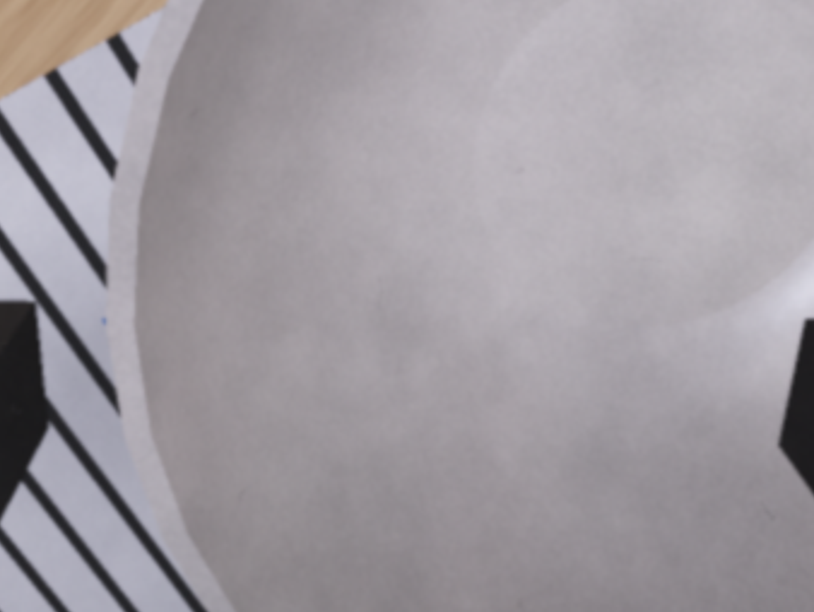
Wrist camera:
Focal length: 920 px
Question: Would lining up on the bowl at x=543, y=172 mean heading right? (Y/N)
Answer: Y

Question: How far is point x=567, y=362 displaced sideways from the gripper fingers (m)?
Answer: Right: 0.032 m

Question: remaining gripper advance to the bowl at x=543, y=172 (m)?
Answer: 0.047 m

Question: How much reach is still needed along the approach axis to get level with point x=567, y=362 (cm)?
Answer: 4.4 cm

